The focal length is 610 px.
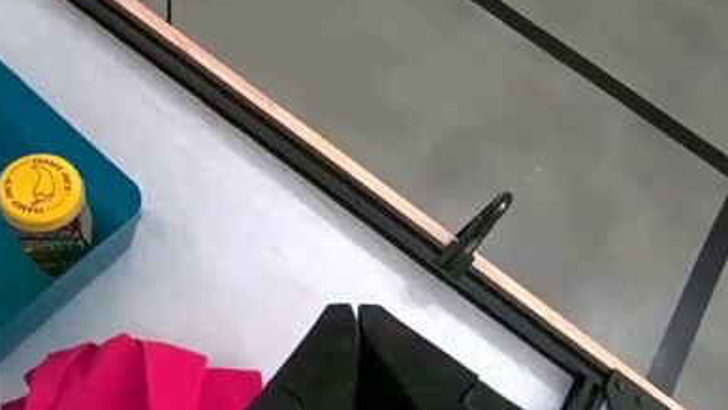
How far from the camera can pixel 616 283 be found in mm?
1634

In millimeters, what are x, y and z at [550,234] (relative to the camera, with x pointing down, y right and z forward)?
(78, 474, 1645)

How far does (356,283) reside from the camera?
1.653 feet

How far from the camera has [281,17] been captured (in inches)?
67.80

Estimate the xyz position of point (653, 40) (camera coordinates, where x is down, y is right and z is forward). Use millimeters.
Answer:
(-519, 908, 2063)

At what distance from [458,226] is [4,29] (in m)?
1.220

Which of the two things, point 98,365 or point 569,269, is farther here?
point 569,269

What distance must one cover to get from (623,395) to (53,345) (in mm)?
443

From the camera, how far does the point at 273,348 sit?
46.2cm

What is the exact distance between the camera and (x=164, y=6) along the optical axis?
164.0cm

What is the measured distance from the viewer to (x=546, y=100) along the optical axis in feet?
6.025

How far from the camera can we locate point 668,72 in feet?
6.624

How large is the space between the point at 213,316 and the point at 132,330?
0.199ft

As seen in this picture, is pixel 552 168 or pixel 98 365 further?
pixel 552 168

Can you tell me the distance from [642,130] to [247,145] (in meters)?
1.640

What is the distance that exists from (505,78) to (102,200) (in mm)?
1549

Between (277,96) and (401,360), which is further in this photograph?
(277,96)

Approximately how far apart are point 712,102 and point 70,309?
2.075 metres

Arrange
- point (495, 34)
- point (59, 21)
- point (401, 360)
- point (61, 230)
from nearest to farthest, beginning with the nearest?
point (401, 360)
point (61, 230)
point (59, 21)
point (495, 34)

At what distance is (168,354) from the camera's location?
1.331ft

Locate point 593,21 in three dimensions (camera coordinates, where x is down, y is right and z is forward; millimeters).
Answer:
(-574, 711, 2029)

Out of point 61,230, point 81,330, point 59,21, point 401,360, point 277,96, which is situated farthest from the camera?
point 277,96

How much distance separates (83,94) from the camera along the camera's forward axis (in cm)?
50.7
